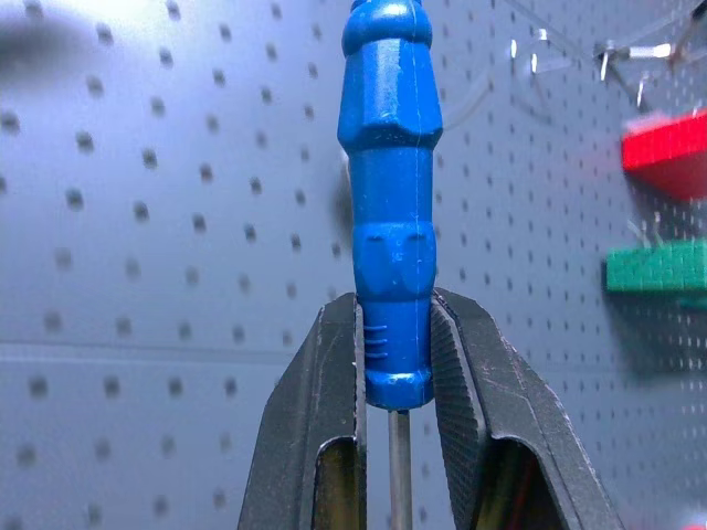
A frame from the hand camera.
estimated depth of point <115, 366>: 17.7 centimeters
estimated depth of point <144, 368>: 18.2 centimeters
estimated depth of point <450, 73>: 28.5 centimeters
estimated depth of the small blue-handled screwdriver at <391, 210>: 9.1 centimeters
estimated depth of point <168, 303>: 18.9 centimeters
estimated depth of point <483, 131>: 30.2 centimeters
